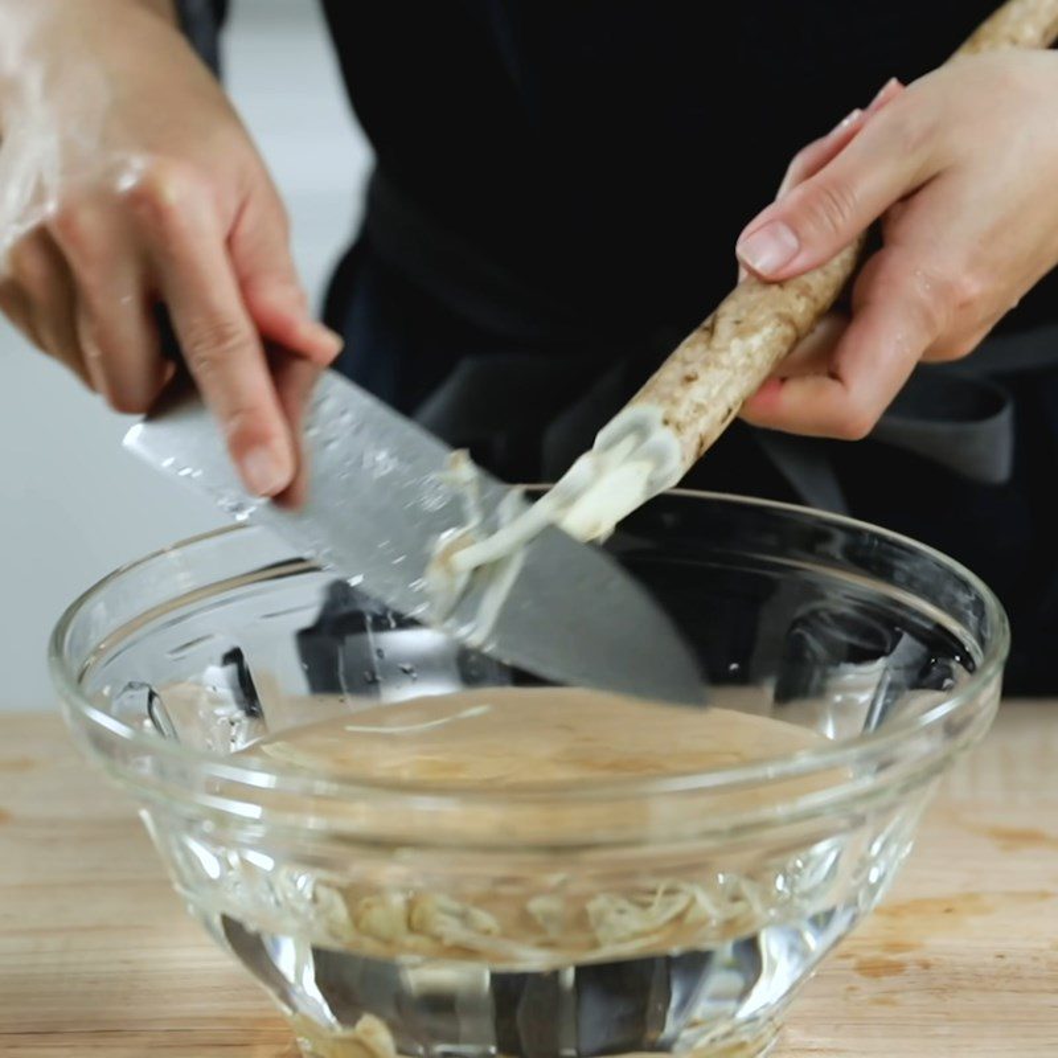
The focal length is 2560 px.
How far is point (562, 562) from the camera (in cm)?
69.0
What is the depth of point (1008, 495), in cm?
98.6
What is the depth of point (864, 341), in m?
0.754
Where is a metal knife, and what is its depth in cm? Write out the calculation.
Position in the image: (406, 527)
Opposite edges: (160, 404), (700, 677)
Apparent size = √((700 - 160)² + (677 - 404)²) = 605 px
True size ≈ 16.6 cm
Depth = focal length · true size / apparent size = 2560 · 16.6 / 605 = 70.2 cm
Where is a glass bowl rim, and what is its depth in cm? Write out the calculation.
Position in the image: (564, 788)
Opposite edges: (81, 716), (1000, 669)
Apparent size = √((1000 - 81)² + (716 - 669)²) = 920 px
True size ≈ 21.7 cm
Depth = focal length · true size / apparent size = 2560 · 21.7 / 920 = 60.4 cm
